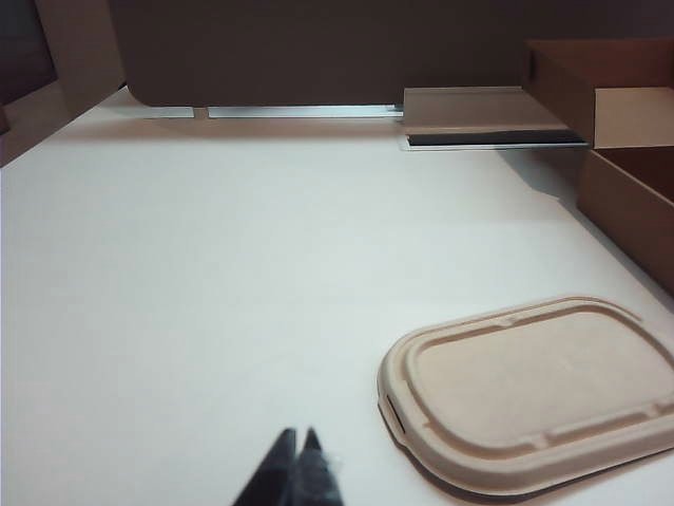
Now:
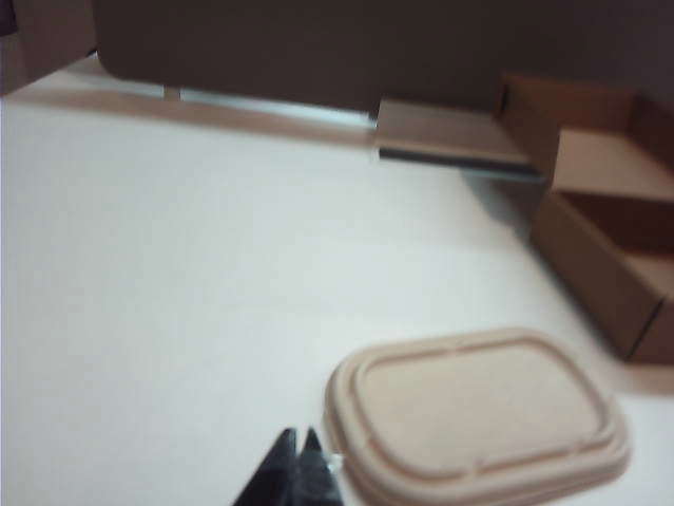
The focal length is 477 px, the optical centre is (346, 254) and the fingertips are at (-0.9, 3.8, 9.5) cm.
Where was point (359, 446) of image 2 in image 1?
[415, 428]
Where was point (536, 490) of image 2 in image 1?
[613, 458]
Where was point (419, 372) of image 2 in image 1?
[473, 350]
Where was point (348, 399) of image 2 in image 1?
[401, 383]
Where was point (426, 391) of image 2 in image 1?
[482, 368]
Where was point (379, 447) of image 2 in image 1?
[437, 427]
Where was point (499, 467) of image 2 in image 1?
[570, 436]
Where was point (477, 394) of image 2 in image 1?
[537, 365]
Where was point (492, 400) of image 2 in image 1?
[554, 370]
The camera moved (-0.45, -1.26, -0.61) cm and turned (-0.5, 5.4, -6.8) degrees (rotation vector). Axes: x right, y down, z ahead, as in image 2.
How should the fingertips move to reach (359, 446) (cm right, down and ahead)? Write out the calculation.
Match in image 1: (415, 428)
Lens distortion: small
Corrected for the turn = (415, 428) rotated by (0.5, -5.4, 6.8) degrees = (349, 426)
Shift in y = 426 - 446 = -20 px
Pixels from centre = 426 - 254 = 172 px
Depth = (focal length * move down - pixels from centre * move ahead) / shift = (477 * (-1.26) - 172 * (-0.61)) / (-20) = (-601.02 - (-104.92)) / (-20) = -496.1 / (-20) = 24.8 cm
Right of the camera = (x - centre x) * depth / focal length = (359 - 346) * 24.8 / 477 = 0.7 cm
Down from the camera = (y - centre y) * depth / focal length = (446 - 254) * 24.8 / 477 = 10.0 cm
From the fingertips = (right, down, depth) - fingertips = (0.7, 10.0, 24.8) - (-0.9, 3.8, 9.5) = (1.6, 6.2, 15.3) cm
Would closing now pinch that exact spot? no
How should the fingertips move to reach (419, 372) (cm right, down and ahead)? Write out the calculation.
Match in image 1: (473, 350)
Lens distortion: small
Corrected for the turn = (473, 350) rotated by (0.5, -5.4, 6.8) degrees = (414, 355)
Shift in y = 355 - 372 = -17 px
Pixels from centre = 355 - 254 = 101 px
Depth = (focal length * move down - pixels from centre * move ahead) / shift = (477 * (-1.26) - 101 * (-0.61)) / (-17) = (-601.02 - (-61.61)) / (-17) = -539.41 / (-17) = 31.7 cm
Right of the camera = (x - centre x) * depth / focal length = (419 - 346) * 31.7 / 477 = 4.9 cm
Down from the camera = (y - centre y) * depth / focal length = (372 - 254) * 31.7 / 477 = 7.8 cm
From the fingertips = (right, down, depth) - fingertips = (4.9, 7.8, 31.7) - (-0.9, 3.8, 9.5) = (5.8, 4.0, 22.2) cm
Would closing now pinch that exact spot? no
